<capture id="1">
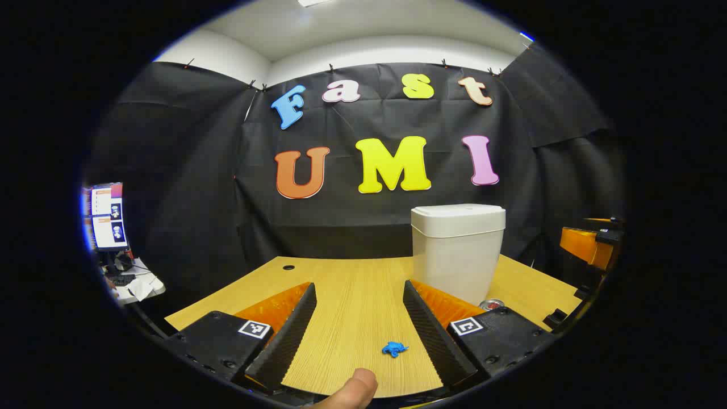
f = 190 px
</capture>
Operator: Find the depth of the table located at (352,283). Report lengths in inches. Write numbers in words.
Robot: twenty-one inches
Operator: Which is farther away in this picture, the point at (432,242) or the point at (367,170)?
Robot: the point at (367,170)
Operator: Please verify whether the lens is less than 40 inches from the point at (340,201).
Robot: yes
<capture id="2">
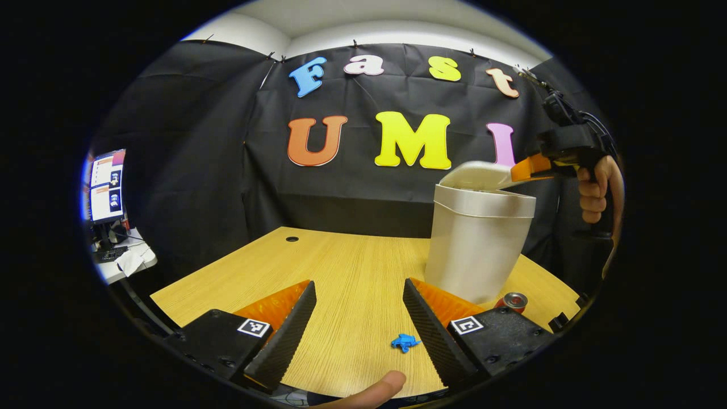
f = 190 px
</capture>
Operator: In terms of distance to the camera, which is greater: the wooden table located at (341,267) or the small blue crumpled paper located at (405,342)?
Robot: the wooden table
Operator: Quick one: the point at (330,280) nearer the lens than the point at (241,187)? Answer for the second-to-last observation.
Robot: yes
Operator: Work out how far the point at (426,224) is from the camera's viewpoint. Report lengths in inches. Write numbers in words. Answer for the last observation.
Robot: thirty inches
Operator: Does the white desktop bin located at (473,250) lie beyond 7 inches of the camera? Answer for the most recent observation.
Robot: yes
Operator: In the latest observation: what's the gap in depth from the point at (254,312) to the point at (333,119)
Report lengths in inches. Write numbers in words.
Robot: twenty-six inches
